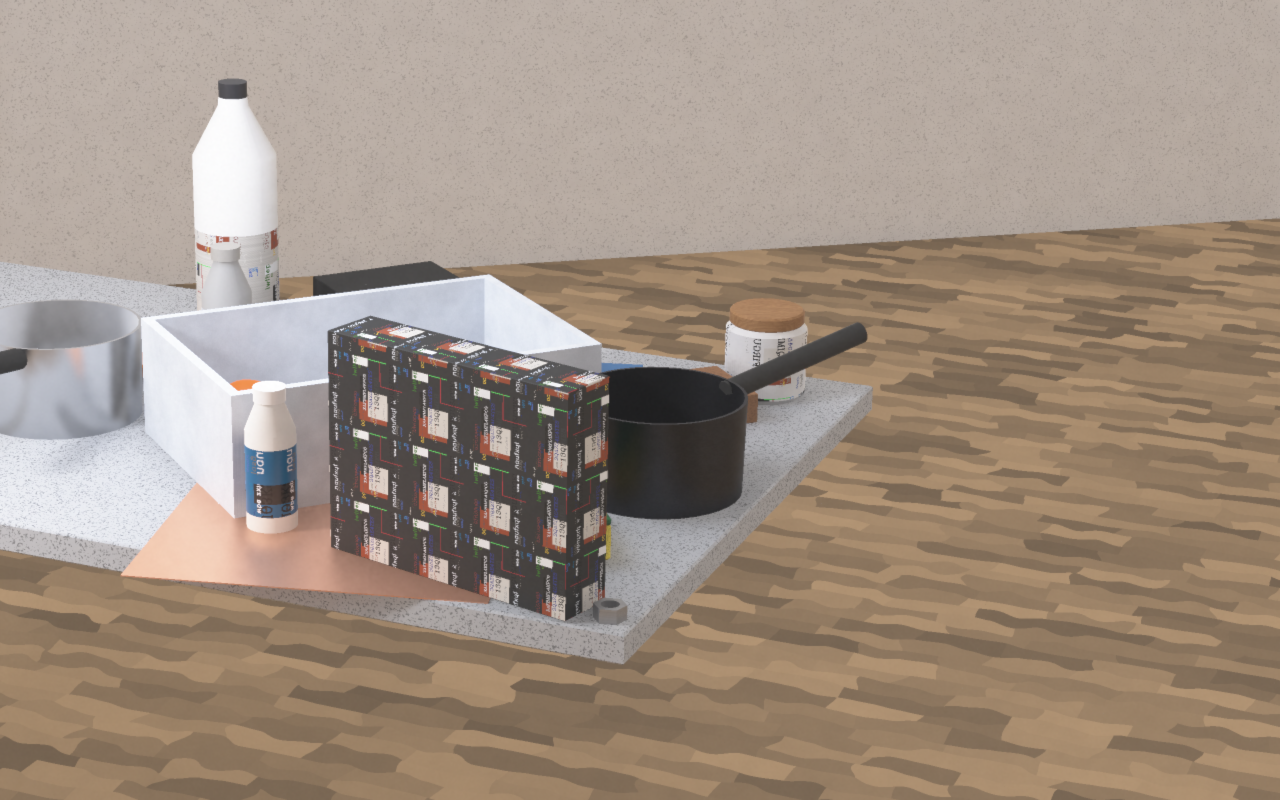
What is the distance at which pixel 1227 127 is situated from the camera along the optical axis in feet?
21.211

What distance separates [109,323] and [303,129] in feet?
9.916

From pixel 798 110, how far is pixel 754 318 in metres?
3.341

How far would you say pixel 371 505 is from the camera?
2.441 metres

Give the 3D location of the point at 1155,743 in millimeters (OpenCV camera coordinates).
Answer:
(725, 483, 3868)

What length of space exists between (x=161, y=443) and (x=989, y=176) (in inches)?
152.37

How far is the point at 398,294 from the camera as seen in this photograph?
2840 millimetres

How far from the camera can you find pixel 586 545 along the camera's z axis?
234.2 cm

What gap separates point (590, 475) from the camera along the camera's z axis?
2.324 m

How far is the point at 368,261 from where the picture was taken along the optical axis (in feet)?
19.595

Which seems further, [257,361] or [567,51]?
[567,51]

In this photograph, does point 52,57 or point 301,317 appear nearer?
point 301,317

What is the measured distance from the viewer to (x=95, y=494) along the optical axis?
260.0 centimetres

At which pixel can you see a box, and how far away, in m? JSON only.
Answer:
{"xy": [469, 464], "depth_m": 2.358}

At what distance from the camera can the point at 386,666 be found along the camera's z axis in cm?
405.4

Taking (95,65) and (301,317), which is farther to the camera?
(95,65)

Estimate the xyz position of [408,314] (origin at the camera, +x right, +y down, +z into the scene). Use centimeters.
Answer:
(-24.0, -8.9, 285.3)

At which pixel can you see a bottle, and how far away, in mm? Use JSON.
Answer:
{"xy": [270, 462], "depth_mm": 2491}

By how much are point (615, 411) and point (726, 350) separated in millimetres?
240
